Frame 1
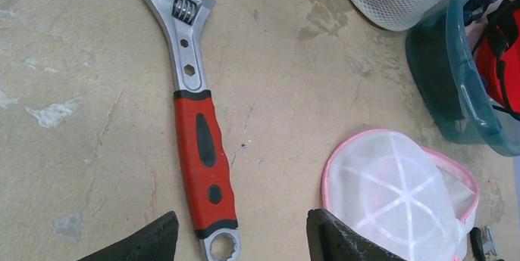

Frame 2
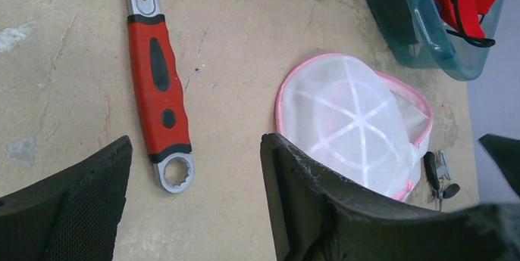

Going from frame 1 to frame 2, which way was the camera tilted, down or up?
down
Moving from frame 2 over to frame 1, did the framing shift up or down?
up
